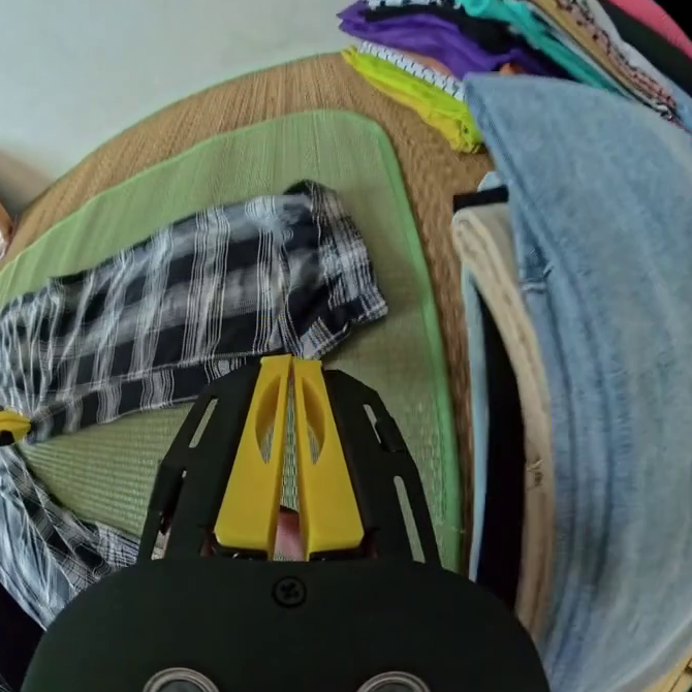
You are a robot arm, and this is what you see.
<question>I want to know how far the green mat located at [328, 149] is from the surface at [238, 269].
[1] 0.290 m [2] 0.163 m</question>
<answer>[2]</answer>
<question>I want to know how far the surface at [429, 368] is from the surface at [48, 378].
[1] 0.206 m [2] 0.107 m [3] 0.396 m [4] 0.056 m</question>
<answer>[3]</answer>
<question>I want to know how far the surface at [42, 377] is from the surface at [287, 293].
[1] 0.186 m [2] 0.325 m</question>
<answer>[2]</answer>
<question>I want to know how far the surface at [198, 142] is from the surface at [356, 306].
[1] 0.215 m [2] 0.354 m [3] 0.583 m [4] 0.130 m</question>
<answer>[2]</answer>
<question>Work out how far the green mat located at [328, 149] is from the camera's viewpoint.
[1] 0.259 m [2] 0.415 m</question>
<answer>[1]</answer>
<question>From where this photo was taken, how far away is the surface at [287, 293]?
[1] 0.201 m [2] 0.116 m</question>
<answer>[1]</answer>
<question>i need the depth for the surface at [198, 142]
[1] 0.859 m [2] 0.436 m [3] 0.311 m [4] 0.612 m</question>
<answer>[3]</answer>
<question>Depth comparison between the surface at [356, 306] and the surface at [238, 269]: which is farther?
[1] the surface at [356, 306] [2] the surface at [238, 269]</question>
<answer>[2]</answer>
